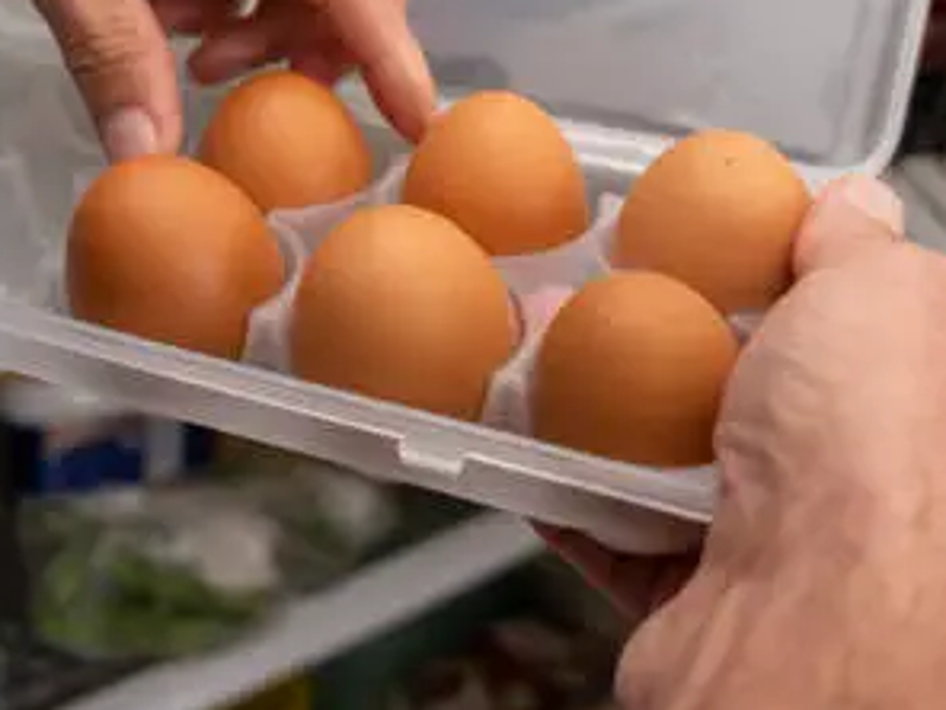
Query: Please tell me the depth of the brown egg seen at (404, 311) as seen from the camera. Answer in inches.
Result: 19.7 inches
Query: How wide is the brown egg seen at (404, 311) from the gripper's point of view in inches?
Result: 1.7 inches
